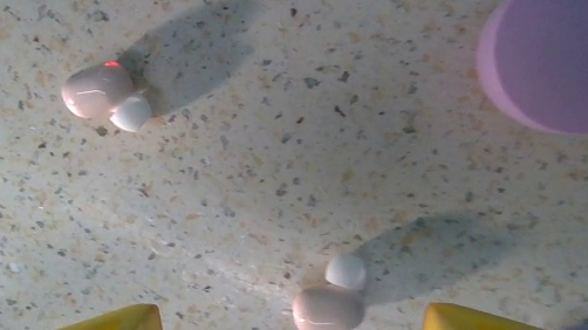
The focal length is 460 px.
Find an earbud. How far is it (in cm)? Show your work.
Location: (102, 89)
Endpoints: (83, 69), (124, 130)
Size in pixels = √((124 - 83)² + (130 - 69)²) = 73 px
True size ≈ 2.1 cm
Distance from the camera = focal length × true size / size in pixels = 460 × 2.1 / 73 = 13.2 cm
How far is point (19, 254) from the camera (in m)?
0.163
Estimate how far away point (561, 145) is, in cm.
12.7
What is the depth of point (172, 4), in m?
0.141
